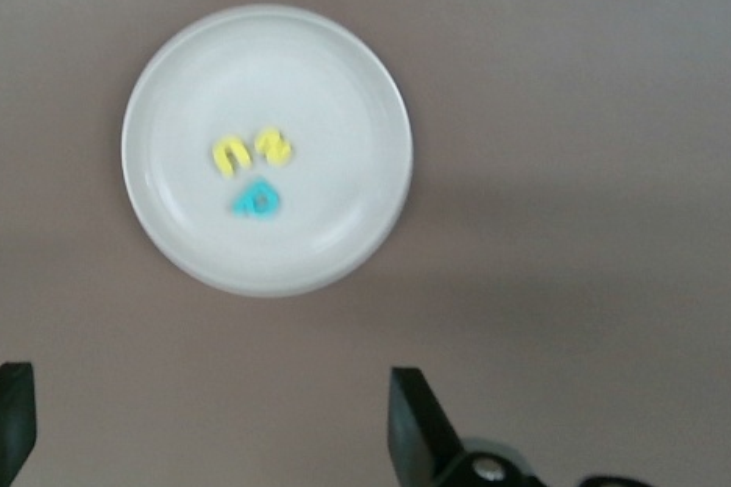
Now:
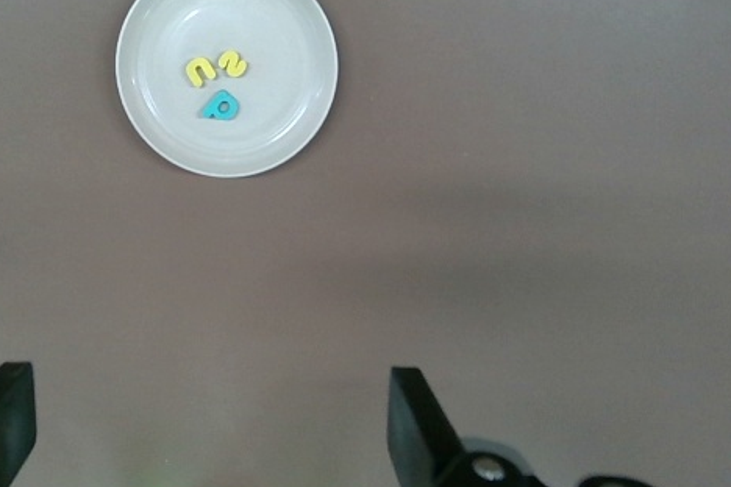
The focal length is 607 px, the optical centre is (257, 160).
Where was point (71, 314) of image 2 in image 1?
[60, 456]
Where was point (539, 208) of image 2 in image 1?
[675, 338]
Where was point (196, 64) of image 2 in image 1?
[225, 146]
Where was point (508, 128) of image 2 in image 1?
[635, 234]
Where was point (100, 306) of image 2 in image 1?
[97, 447]
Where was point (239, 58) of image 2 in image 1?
[282, 139]
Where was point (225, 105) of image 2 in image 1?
[263, 201]
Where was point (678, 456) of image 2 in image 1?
out of view
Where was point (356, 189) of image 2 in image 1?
[432, 309]
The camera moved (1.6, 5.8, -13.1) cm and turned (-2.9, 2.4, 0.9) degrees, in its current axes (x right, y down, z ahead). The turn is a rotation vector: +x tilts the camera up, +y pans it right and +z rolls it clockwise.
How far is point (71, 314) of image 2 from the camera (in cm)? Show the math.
Match in image 1: (60, 456)
Lens distortion: small
Without the rotation = (60, 456) rotated by (2.9, -2.4, -0.9) degrees = (41, 426)
Shift in y = 426 - 314 = 112 px
Pixels from centre = 426 - 160 = 266 px
Depth = (focal length × move down - pixels from centre × move ahead) / shift = (607 × 5.8 - 266 × (-13.1)) / 112 = (3520.6 - (-3484.6)) / 112 = 7005.2 / 112 = 62.5 cm
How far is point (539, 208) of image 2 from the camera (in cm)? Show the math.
Match in image 1: (675, 338)
Lens distortion: small
Without the rotation = (675, 338) rotated by (2.9, -2.4, -0.9) degrees = (636, 295)
Shift in x = 636 - 539 = 97 px
Pixels from centre = 636 - 257 = 379 px
Depth = (focal length × move right - pixels from centre × move ahead) / shift = (607 × 1.6 - 379 × (-13.1)) / 97 = (971.2 - (-4964.9)) / 97 = 5936.1 / 97 = 61.2 cm
